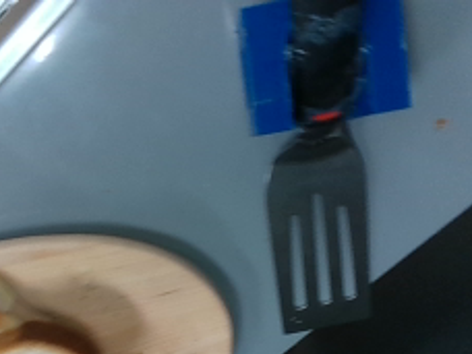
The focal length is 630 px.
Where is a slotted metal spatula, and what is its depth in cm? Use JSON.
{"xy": [317, 193], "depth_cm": 26.6}
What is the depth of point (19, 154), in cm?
25.4
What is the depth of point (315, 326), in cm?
29.9
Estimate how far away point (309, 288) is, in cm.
28.9
